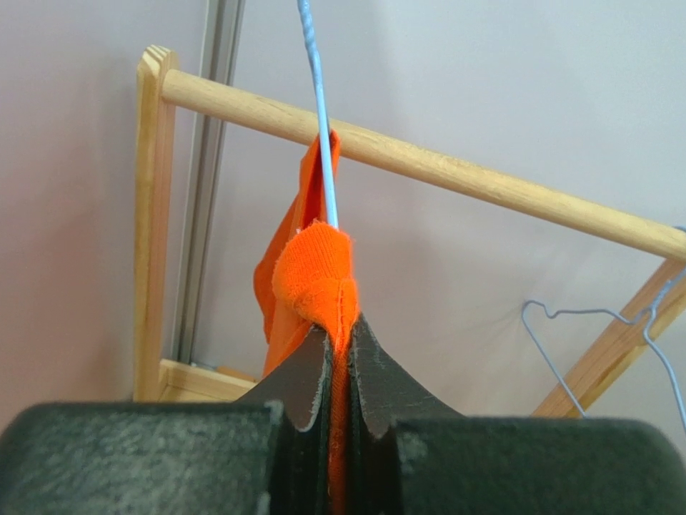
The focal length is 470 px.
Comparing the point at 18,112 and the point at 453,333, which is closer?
the point at 18,112

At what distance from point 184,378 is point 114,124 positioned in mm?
493

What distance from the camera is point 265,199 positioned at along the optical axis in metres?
0.670

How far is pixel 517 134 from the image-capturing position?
1.815 ft

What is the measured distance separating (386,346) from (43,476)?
0.746 metres

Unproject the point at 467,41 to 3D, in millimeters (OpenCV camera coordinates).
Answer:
(139, -240, 515)

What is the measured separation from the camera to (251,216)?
69.1 centimetres

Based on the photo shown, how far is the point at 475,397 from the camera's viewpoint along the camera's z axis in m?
0.775

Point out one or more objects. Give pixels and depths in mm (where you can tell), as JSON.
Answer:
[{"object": "thin blue wire hanger", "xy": [321, 107]}, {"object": "t-shirt", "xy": [316, 273], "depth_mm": 134}, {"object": "wooden rail", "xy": [439, 177], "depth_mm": 403}]

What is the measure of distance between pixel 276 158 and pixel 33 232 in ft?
1.067

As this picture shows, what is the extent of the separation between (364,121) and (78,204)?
1.096 ft

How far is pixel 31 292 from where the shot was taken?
0.402 metres

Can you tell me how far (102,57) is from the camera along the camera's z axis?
38.3cm

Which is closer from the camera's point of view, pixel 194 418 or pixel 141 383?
pixel 194 418

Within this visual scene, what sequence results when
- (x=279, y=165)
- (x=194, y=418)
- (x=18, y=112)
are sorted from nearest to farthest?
(x=194, y=418)
(x=18, y=112)
(x=279, y=165)

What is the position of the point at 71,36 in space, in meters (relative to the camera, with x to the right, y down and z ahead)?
(-0.202, -0.164, 0.344)

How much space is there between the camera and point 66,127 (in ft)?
1.221

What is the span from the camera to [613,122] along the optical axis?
0.525 metres
